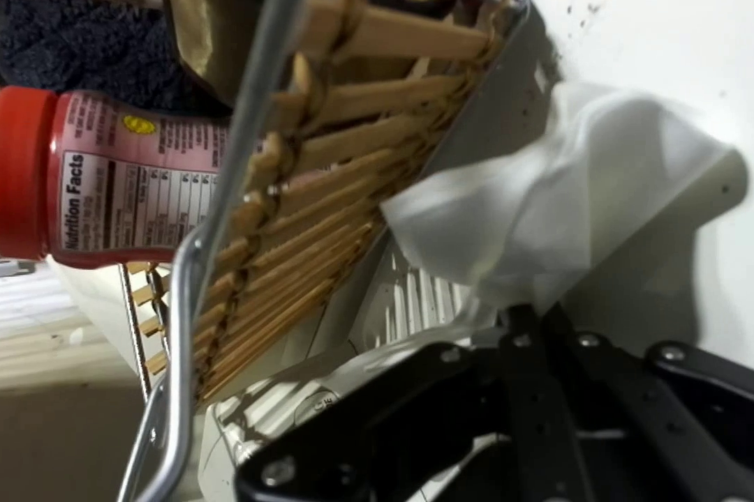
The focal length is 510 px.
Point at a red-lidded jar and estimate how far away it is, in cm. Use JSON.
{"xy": [127, 182], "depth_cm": 18.7}
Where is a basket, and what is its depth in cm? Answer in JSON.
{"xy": [378, 94], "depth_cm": 12.2}
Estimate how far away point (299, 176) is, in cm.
12.9
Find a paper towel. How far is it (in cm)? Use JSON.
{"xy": [580, 188], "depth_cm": 12.5}
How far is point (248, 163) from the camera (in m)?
0.094
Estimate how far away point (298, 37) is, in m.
0.077
